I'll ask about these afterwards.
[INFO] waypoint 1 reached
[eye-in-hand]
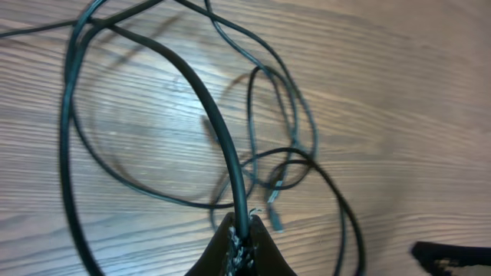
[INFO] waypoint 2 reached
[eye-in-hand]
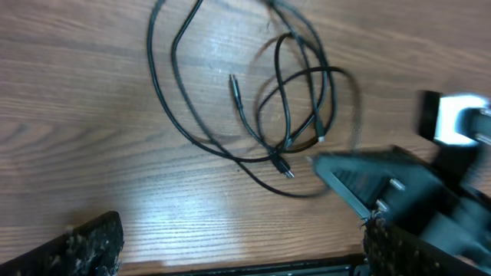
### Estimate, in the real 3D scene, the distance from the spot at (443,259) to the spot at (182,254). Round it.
I get 14 inches.

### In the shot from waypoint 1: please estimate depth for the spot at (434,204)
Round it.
Depth: 17 inches.

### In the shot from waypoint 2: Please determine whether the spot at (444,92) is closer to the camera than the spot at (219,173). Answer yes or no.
No.

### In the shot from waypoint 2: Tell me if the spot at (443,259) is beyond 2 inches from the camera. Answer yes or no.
Yes.

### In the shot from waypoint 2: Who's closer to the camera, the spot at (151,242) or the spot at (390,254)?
The spot at (390,254).

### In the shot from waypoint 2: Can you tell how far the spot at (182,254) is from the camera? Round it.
Somewhere near 14 inches.

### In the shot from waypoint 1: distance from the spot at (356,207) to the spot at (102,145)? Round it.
approx 13 inches

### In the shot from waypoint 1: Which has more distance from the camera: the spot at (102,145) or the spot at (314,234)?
The spot at (314,234), I'd say.

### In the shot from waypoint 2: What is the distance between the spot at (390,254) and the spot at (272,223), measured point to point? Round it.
About 12 inches, straight-line.

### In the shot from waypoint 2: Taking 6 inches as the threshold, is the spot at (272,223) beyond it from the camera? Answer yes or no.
Yes.

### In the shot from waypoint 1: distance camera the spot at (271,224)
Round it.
The depth is 12 inches.

